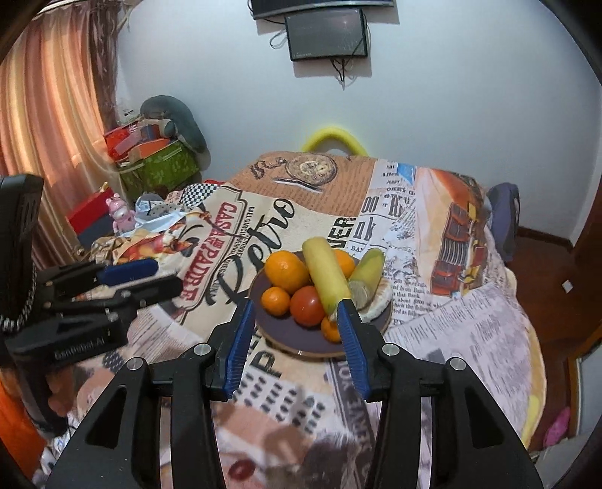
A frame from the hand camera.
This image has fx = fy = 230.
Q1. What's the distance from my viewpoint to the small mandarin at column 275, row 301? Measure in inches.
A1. 10.9 inches

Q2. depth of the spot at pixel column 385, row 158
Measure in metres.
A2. 1.172 metres

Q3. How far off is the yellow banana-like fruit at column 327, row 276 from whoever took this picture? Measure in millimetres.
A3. 252 millimetres

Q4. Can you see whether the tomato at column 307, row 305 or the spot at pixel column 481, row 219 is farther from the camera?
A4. The spot at pixel column 481, row 219

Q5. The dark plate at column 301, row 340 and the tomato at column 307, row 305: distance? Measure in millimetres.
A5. 43 millimetres

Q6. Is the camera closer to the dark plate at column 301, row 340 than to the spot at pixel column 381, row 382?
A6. Nope

